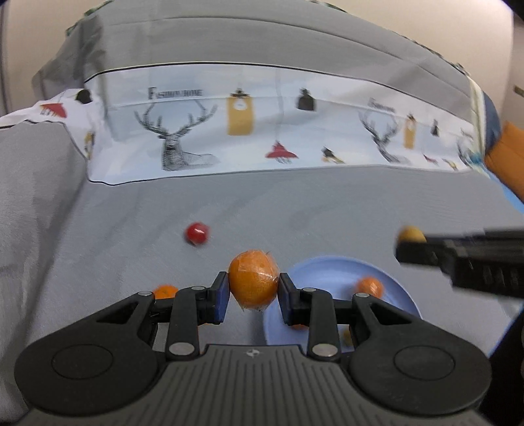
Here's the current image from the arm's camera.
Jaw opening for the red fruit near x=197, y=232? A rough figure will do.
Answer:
3 centimeters
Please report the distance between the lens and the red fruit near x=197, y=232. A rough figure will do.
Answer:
33 centimeters
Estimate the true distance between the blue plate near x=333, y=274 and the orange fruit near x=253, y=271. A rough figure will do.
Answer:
20 centimeters
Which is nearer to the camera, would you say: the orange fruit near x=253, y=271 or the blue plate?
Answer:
the orange fruit
